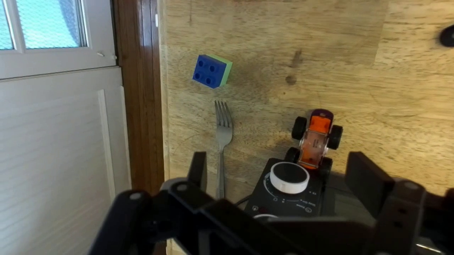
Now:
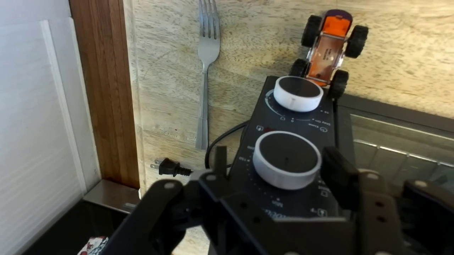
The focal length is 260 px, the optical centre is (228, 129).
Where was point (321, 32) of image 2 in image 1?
[306, 129]
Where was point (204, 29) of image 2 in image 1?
[220, 120]
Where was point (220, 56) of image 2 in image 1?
[233, 139]
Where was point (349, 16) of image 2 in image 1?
[331, 115]
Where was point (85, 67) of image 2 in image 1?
[130, 125]
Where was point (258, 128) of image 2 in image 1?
[253, 208]
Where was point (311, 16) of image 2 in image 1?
[298, 117]
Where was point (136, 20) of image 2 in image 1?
[169, 112]
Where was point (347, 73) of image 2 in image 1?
[331, 160]
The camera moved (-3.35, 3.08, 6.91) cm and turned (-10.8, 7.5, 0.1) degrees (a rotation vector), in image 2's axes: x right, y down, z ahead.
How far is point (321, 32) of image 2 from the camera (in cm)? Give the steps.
In image 1: (306, 129)
Lens distortion: small
With the camera's turn undone = (306, 129) rotated by (10.8, -7.5, -0.1) degrees = (271, 80)
Parallax in x = 271 - 321 = -50 px
Pixels from centre = 271 - 228 = 43 px
Depth = (focal length × move right - pixels from centre × move ahead) / parallax = (260 × (-3.35) - 43 × 6.91) / (-50) = (-871 - 297.13) / (-50) = -1168.13 / (-50) = 23.4 cm
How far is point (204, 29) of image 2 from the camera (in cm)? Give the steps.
In image 1: (220, 120)
Lens distortion: small
With the camera's turn undone = (220, 120) rotated by (10.8, -7.5, -0.1) degrees = (185, 70)
Parallax in y = 70 - 29 = 41 px
Pixels from centre = 70 - 129 = -59 px
Depth = (focal length × move down - pixels from centre × move ahead) / parallax = (260 × 3.08 - (-59) × 6.91) / 41 = (800.8 - (-407.69)) / 41 = 1208.49 / 41 = 29.5 cm
